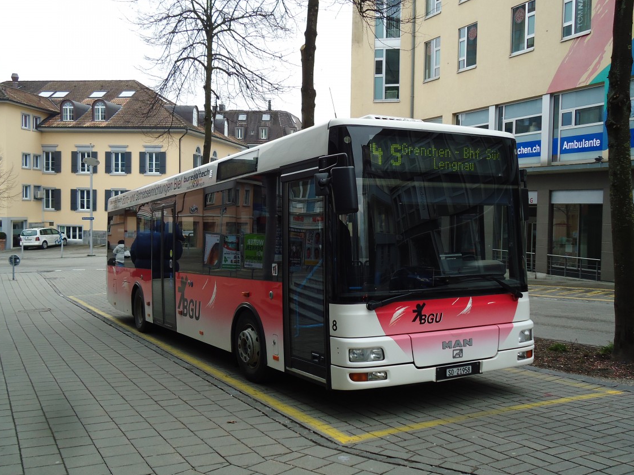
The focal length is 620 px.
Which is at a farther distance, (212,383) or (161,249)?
(161,249)

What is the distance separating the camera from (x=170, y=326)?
1074 cm

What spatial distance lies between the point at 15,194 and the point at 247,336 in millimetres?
54648

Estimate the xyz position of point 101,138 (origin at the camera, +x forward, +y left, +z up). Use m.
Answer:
(57.54, 19.95, 9.14)

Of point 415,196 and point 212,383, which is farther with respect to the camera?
point 212,383

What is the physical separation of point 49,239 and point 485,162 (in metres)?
53.2

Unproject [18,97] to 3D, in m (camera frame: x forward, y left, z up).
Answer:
(56.24, 27.02, 12.69)

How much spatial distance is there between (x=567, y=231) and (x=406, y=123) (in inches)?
847

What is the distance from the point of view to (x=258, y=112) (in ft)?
62.3

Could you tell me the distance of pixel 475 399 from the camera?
681 cm

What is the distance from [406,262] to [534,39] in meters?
22.5

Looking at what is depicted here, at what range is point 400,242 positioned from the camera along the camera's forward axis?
19.6 ft

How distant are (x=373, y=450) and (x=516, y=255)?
2818 mm

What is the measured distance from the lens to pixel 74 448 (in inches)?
207

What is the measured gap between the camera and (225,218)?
849cm

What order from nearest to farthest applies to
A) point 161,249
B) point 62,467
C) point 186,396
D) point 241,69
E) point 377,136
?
point 62,467
point 377,136
point 186,396
point 161,249
point 241,69

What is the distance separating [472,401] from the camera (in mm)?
6762

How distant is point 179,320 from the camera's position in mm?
10275

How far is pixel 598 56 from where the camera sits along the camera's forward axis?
22807 mm

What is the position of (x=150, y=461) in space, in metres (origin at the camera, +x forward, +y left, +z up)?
(4.96, 1.32, -1.79)

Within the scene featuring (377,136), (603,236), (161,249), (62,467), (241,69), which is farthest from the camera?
(603,236)

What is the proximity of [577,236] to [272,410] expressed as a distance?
2180 centimetres
